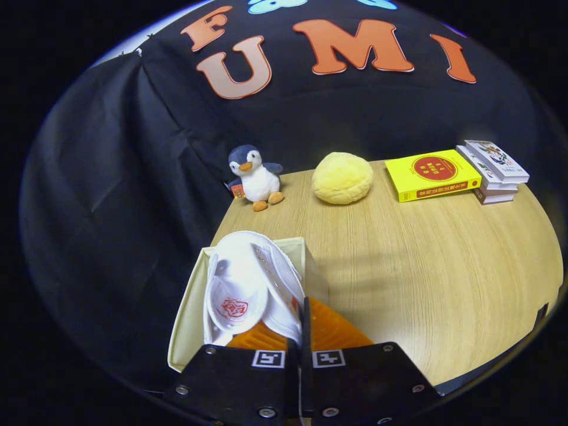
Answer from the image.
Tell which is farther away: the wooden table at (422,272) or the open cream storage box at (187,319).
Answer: wooden table
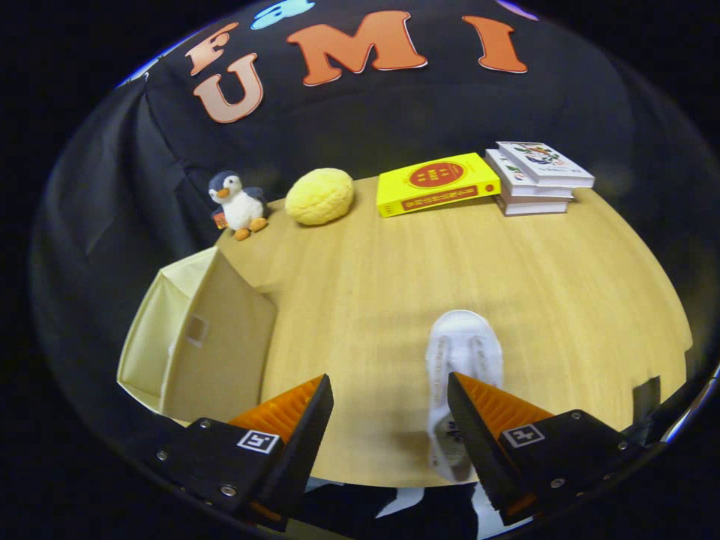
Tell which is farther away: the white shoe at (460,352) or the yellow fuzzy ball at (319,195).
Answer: yellow fuzzy ball
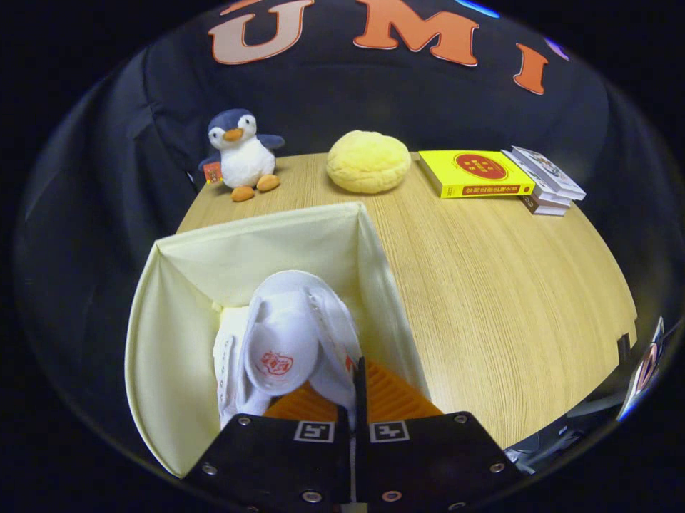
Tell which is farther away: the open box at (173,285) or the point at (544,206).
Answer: point at (544,206)
